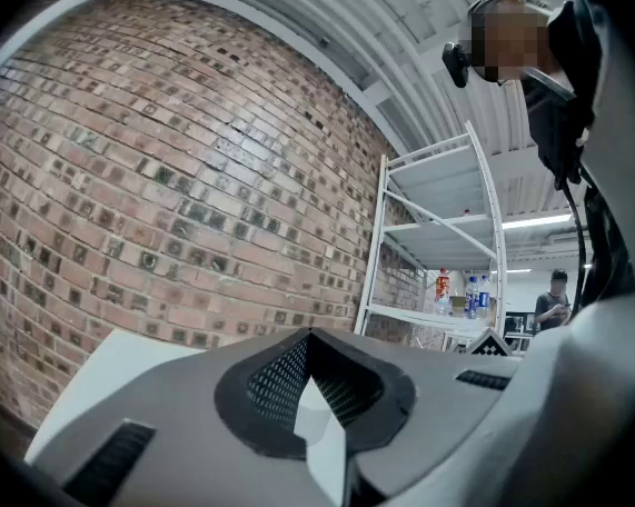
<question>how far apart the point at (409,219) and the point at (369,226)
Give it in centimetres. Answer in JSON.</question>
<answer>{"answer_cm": 70.6}</answer>
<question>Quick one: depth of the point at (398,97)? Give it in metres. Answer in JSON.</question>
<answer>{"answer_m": 0.972}</answer>
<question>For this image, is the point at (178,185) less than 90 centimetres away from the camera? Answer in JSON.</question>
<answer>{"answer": true}</answer>
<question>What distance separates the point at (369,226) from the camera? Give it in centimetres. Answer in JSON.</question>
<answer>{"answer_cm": 95.7}</answer>
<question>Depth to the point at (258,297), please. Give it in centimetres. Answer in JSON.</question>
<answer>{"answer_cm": 54.6}</answer>
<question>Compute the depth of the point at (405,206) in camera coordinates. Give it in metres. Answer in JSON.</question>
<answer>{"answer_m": 1.327}</answer>
